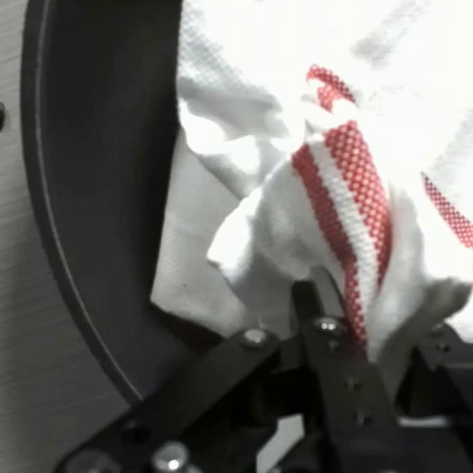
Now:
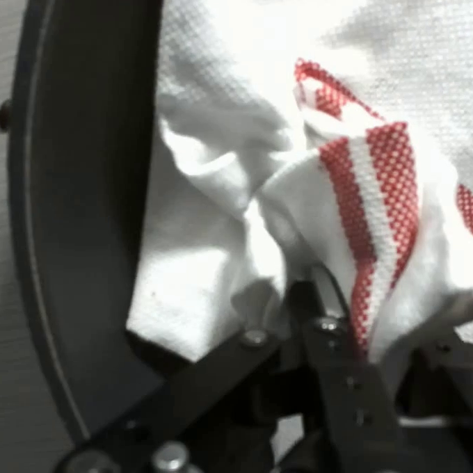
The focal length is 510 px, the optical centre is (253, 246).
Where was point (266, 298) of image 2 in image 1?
moved
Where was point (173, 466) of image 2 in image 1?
on the gripper
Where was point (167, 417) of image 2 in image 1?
on the gripper
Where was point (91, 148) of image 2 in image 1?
[87, 134]
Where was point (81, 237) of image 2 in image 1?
[88, 209]
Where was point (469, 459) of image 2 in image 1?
on the gripper
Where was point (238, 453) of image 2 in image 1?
on the gripper
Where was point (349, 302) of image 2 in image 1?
moved
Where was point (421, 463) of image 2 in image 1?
on the gripper
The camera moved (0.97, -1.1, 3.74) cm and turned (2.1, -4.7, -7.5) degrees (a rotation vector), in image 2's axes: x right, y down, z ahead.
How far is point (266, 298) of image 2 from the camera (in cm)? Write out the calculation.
In image 1: it moved, so can't triangulate
Estimated depth ~ 15.2 cm
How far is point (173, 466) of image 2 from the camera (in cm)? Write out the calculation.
In image 1: it moves with the camera, so can't triangulate
Estimated depth ~ 8.3 cm
